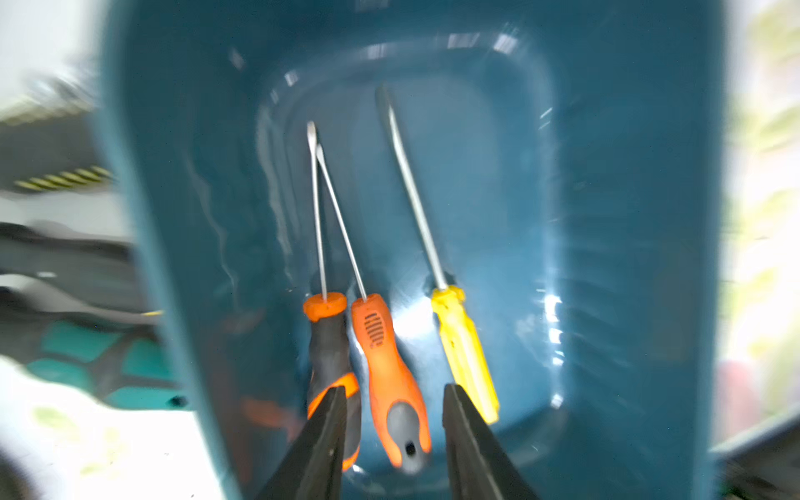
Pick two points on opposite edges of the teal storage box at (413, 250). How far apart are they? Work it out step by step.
Real size: about 18.2 cm
Edges: (140, 250), (717, 250)
Size in pixels = 717 - 140 = 577 px
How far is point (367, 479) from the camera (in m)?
0.163
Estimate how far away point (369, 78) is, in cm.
12.3
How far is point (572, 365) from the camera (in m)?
0.160
